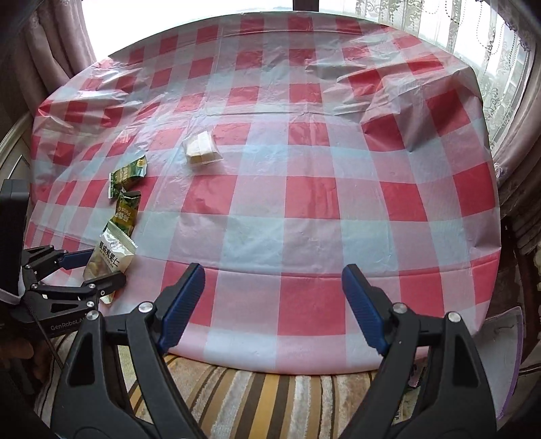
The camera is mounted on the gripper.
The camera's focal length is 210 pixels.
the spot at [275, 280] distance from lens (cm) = 17.1
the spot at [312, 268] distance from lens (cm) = 17.5
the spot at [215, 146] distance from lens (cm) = 24.9
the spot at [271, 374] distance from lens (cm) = 12.5
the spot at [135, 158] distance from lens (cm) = 27.2
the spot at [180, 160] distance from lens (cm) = 25.9
